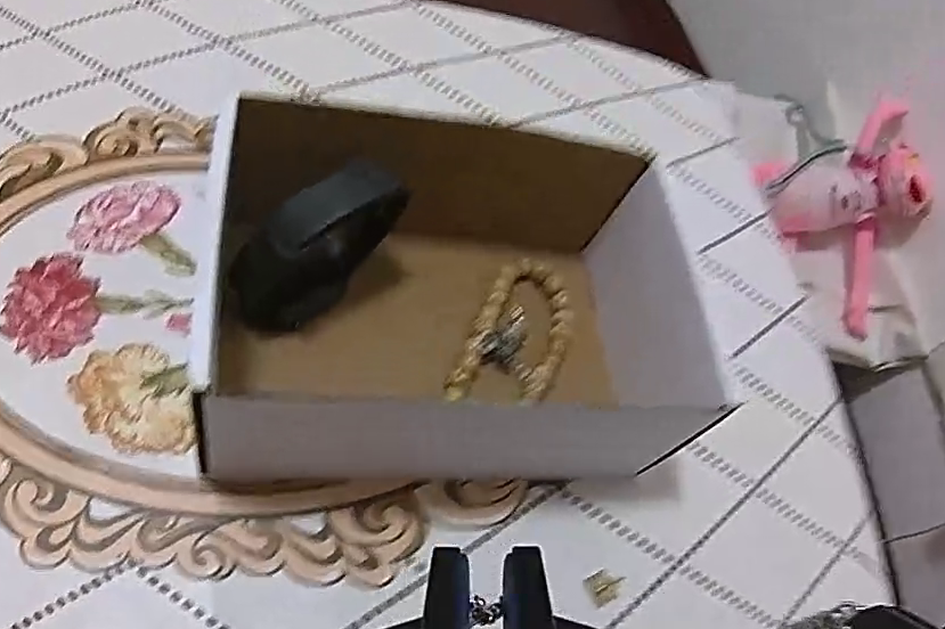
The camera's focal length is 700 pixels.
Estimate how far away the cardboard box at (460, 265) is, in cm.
25.9
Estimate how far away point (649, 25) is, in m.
1.31
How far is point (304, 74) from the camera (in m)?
0.33
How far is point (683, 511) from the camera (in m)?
0.29
